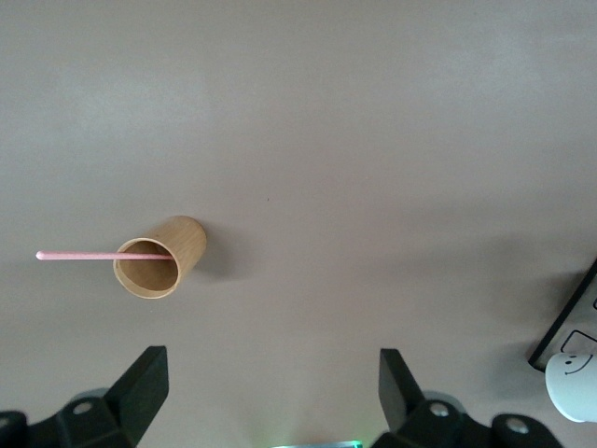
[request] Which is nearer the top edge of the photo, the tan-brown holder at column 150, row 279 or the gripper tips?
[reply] The tan-brown holder at column 150, row 279
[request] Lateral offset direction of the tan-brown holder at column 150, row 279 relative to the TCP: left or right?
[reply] Left
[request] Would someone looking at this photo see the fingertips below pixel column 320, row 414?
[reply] No
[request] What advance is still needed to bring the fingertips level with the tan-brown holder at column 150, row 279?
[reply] Approx. 12.3 inches
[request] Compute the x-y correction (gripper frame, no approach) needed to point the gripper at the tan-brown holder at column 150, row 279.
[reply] Left 7.3 inches / down 1.9 inches
